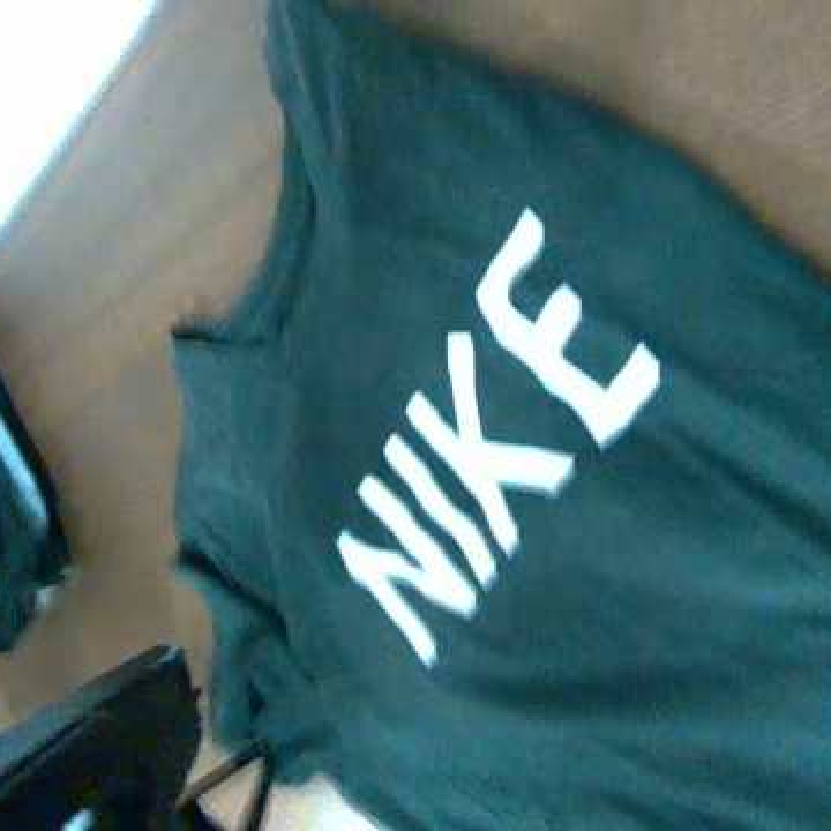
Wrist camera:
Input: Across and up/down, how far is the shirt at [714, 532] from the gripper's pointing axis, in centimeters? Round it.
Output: You'd move 7 cm to the right and 8 cm down.
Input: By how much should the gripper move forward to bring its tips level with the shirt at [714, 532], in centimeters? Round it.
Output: About 16 cm, forward only.
